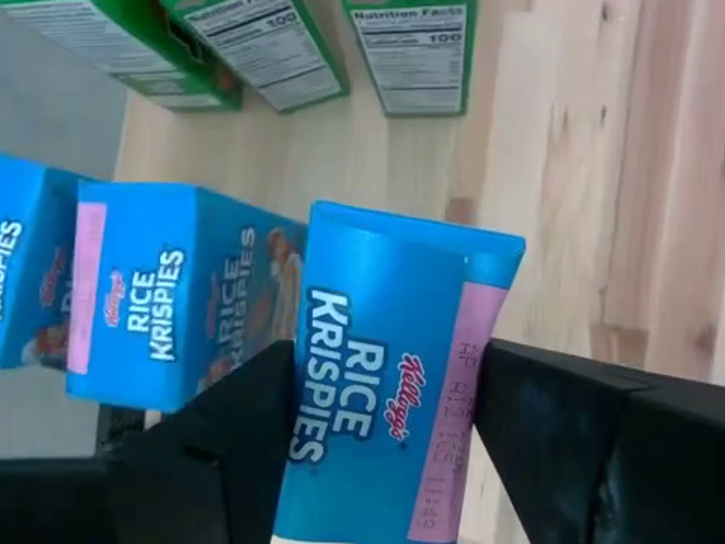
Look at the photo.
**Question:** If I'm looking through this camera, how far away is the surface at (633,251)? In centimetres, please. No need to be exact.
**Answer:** Approx. 37 centimetres.

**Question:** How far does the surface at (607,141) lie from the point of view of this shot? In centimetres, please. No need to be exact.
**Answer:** Approx. 38 centimetres.

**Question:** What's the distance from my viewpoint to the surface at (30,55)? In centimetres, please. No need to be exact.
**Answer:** Approx. 143 centimetres.

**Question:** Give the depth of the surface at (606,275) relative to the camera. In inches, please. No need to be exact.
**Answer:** Approx. 15 inches.

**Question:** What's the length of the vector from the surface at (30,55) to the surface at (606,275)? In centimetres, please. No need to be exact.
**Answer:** Approx. 174 centimetres.

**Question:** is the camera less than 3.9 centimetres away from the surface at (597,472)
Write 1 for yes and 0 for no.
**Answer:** 0

